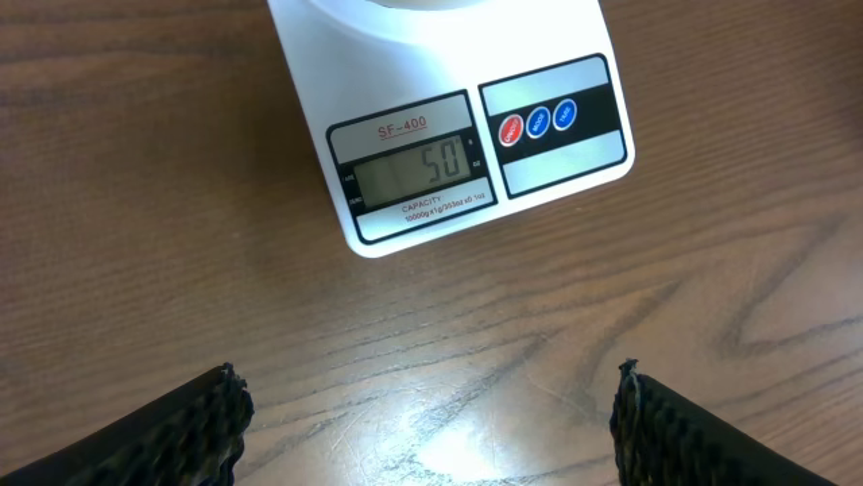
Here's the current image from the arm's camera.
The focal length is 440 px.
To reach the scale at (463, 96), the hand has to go right.
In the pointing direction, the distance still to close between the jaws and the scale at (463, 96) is 14.1 centimeters.
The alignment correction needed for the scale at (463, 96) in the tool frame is 1.3 centimeters right and 4.4 centimeters up.
